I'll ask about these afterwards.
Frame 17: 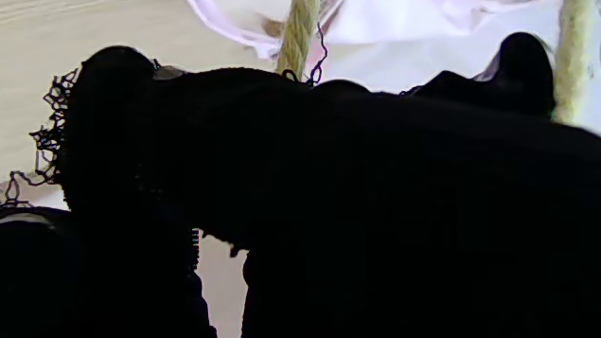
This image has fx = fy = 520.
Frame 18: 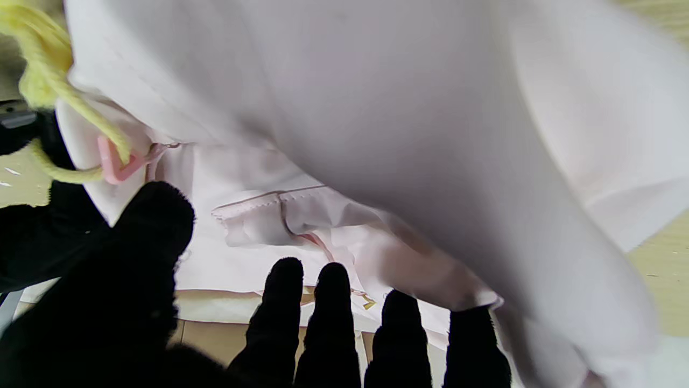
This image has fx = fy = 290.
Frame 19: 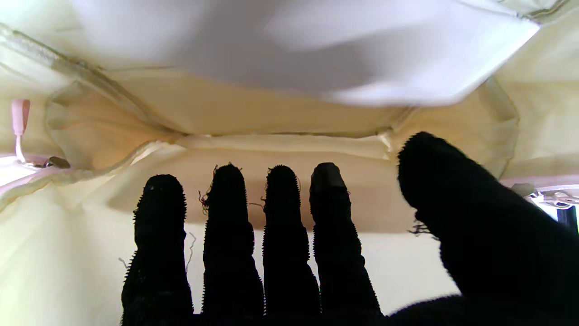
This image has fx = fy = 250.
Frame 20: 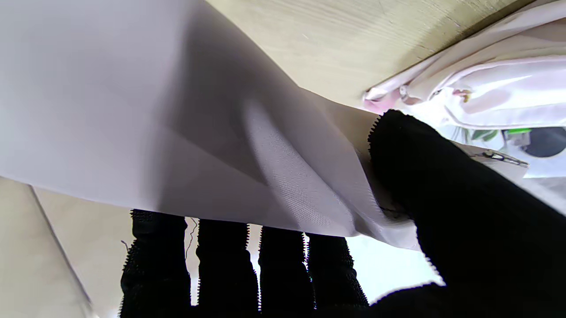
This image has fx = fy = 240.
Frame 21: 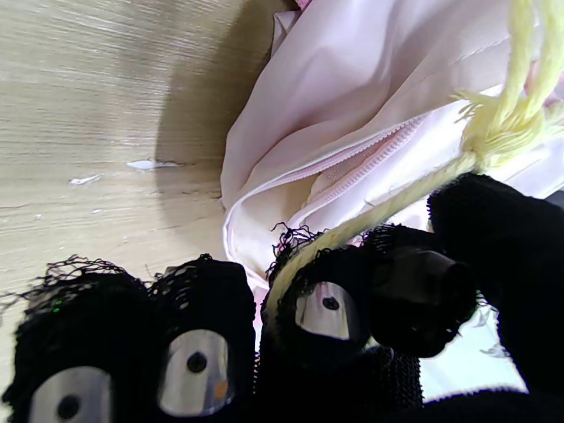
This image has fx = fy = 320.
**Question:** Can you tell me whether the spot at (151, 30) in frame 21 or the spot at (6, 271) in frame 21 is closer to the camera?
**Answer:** the spot at (151, 30) in frame 21

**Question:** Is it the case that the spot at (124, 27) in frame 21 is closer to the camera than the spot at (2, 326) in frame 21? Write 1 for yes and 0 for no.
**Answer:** 1

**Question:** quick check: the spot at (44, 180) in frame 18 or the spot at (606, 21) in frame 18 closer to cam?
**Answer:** the spot at (606, 21) in frame 18

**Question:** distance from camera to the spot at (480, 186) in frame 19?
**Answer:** 6.0 cm

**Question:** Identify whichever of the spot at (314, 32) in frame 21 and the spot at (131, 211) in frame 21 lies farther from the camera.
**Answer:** the spot at (131, 211) in frame 21

